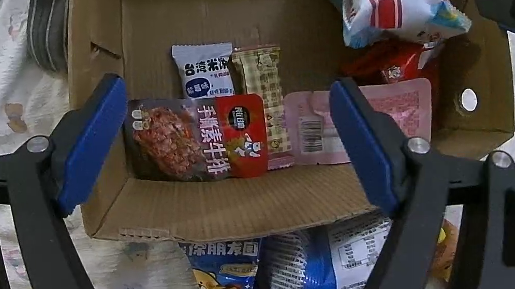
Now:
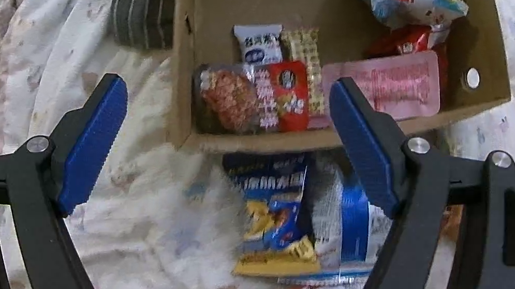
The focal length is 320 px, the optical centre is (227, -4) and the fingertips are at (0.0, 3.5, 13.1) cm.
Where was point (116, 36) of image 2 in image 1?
[36, 61]
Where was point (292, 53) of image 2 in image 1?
[246, 81]
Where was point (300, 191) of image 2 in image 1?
[254, 264]
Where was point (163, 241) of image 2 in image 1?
out of view
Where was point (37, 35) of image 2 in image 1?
out of view
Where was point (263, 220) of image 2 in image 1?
out of view
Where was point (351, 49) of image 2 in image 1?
[322, 72]
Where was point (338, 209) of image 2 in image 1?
[300, 285]
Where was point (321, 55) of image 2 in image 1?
[283, 81]
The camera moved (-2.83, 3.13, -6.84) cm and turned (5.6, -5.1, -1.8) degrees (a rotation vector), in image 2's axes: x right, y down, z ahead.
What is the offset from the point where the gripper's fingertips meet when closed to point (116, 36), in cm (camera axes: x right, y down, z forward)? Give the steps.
Same point in image 1: (36, 61)
Lens distortion: too large to triangulate
Estimated depth ≈ 30.0 cm
Right of the camera ≈ -10.9 cm
Down from the camera ≈ 3.9 cm
Offset = (right, down, depth) − fingertips = (-10.9, 3.9, 30.0) − (0.0, 3.5, 13.1) = (-10.9, 0.4, 16.9) cm
Between the fingers? no
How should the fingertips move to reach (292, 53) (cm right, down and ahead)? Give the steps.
Same point in image 1: (246, 81)
Lens distortion: small
Corrected for the turn = (246, 81) rotated by (-5.6, 5.1, 1.8) degrees = (273, 118)
Shift in y = 118 − 53 = 65 px
Pixels from centre = 118 − (-4) = 122 px
Depth = (focal length × move down − pixels from centre × move ahead) ÷ shift = (320 × 3.13 − 122 × (-6.84)) ÷ 65 = (1001.6 − (-834.48)) ÷ 65 = 1836.08 ÷ 65 = 28.2 cm
Right of the camera ≈ 5.9 cm
Down from the camera ≈ 5.1 cm
Offset = (right, down, depth) − fingertips = (5.9, 5.1, 28.2) − (0.0, 3.5, 13.1) = (5.9, 1.6, 15.1) cm
Between the fingers? no
